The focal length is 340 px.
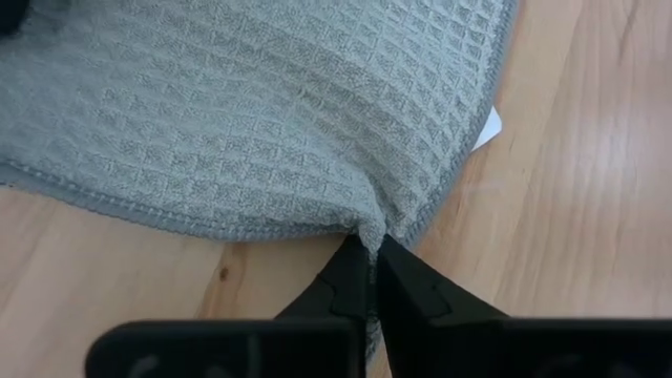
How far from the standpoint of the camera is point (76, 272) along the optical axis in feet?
0.301

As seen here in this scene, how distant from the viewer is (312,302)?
0.207 ft

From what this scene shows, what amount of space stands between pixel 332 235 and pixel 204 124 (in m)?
0.050

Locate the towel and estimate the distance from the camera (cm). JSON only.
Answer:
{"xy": [263, 105], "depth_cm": 10.1}

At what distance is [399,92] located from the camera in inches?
4.17

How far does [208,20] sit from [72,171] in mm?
55

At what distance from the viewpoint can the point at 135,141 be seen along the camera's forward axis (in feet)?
0.303

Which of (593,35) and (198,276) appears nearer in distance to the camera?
(198,276)

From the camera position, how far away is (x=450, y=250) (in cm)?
11.8

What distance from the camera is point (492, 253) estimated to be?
121mm

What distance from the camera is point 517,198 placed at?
4.92 inches

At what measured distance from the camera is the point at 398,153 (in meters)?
0.105

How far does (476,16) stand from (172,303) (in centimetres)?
13.7

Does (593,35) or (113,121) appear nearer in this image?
(113,121)

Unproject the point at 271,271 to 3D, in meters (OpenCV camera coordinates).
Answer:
(-0.020, 0.024, 0.102)

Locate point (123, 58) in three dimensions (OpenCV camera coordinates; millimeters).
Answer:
(-60, -37, 94)

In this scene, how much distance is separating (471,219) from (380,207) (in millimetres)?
37

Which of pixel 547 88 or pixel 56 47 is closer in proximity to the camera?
pixel 56 47
